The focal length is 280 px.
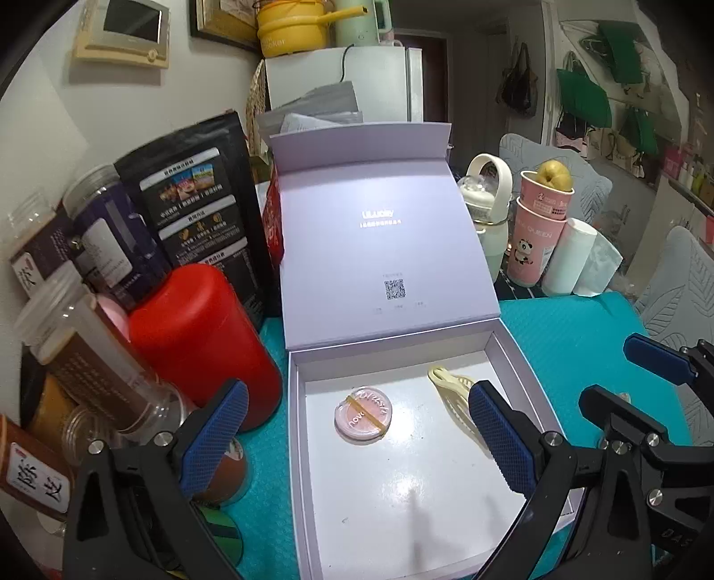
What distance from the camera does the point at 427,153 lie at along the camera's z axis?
31.4 cm

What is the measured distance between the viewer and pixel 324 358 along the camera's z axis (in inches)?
10.27

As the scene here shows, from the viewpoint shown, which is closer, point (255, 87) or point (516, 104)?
point (255, 87)

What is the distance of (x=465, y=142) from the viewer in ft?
8.607

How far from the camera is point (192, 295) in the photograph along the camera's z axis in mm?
175

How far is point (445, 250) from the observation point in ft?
0.920

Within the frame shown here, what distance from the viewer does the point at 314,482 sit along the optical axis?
0.673 feet

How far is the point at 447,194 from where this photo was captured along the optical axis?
303mm

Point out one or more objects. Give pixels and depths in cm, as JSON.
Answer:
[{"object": "cream hair clip", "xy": [451, 393], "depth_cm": 25.8}, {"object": "black pouch", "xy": [197, 210], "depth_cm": 22.6}, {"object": "red canister", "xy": [201, 339], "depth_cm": 17.0}, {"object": "open pale lilac box", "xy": [313, 469], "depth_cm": 21.5}, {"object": "round pink compact", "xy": [363, 414], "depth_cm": 24.2}]

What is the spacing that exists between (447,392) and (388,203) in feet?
0.711

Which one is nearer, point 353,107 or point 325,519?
point 325,519

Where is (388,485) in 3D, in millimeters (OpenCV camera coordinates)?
(29, 161, 201)

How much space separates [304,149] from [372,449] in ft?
1.099

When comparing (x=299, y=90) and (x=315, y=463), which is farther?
(x=299, y=90)

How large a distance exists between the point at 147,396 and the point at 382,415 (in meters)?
0.200

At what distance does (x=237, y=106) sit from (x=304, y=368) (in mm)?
810

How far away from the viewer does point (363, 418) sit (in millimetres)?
240

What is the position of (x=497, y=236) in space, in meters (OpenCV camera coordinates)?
(0.184, -0.085, 0.314)
